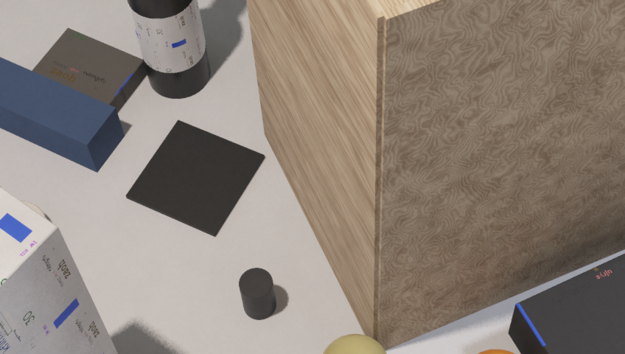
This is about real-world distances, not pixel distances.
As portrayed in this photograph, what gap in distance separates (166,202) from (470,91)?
41.2 centimetres

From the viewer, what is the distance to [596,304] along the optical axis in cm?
85.1

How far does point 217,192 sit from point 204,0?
23.2 cm

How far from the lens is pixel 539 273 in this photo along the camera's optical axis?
90.2 centimetres

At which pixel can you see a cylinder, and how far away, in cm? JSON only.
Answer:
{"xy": [257, 293], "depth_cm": 88.4}

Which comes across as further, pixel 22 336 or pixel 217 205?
pixel 217 205

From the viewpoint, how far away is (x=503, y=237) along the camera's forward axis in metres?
0.815

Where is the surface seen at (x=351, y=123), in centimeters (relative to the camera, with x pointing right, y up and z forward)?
(2.4, 3.3, 68.1)

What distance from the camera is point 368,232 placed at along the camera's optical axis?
749 millimetres

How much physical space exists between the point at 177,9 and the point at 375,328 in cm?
32.0

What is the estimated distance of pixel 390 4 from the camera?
555mm

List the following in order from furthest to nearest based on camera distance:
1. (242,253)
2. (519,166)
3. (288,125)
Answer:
(242,253), (288,125), (519,166)

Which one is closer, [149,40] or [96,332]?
[96,332]

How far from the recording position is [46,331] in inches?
28.11

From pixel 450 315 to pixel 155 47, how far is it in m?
0.350

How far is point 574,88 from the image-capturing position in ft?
2.239

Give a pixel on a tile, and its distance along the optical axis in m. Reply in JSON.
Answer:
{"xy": [195, 178], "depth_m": 0.989}

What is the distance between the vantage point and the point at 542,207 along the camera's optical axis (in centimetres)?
80.2

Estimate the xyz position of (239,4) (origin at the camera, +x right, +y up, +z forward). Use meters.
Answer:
(-0.073, 0.172, 1.103)
